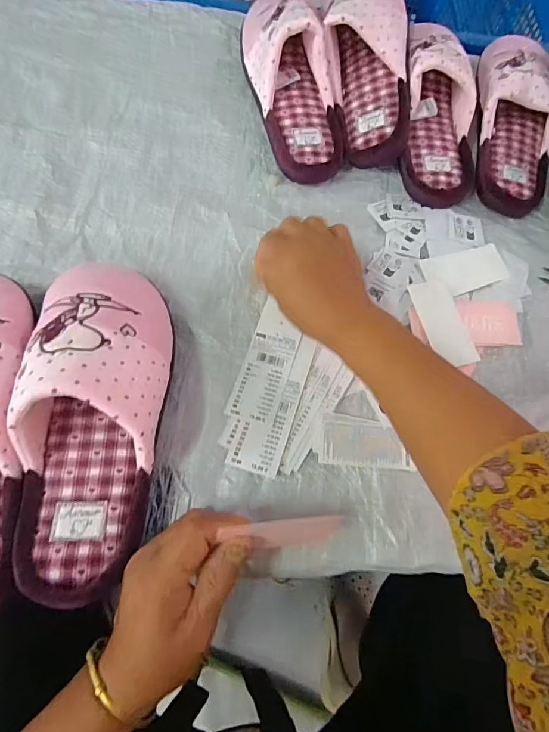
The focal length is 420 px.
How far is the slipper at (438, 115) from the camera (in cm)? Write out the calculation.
Edges: (441, 25), (435, 208)
True span across the view ≈ 21.4 cm
Span in pixels = sqrt((441 - 435)^2 + (208 - 25)^2) = 183 px
Depth = focal length * true span / span in pixels = 420 * 21.4 / 183 = 49.1 cm
